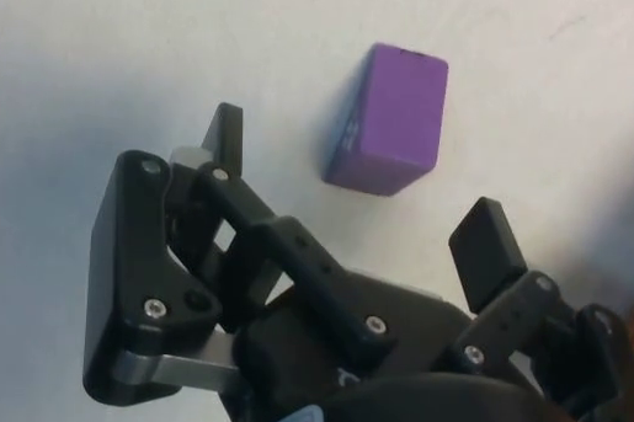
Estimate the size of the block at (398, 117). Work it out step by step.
Real size ≈ 5.7 cm
Endpoints: (370, 193), (422, 54)
Apparent size = √((422 − 370)² + (193 − 54)²) = 148 px
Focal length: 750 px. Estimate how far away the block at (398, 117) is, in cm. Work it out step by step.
Distance from the camera = focal length × real size / apparent size = 750 × 5.7 / 148 = 28.9 cm
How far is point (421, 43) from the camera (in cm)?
27.4
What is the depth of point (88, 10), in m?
0.27
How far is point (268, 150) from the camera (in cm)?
29.9
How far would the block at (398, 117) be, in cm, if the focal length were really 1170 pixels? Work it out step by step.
Distance from the camera = focal length × real size / apparent size = 1170 × 5.7 / 148 = 45.1 cm
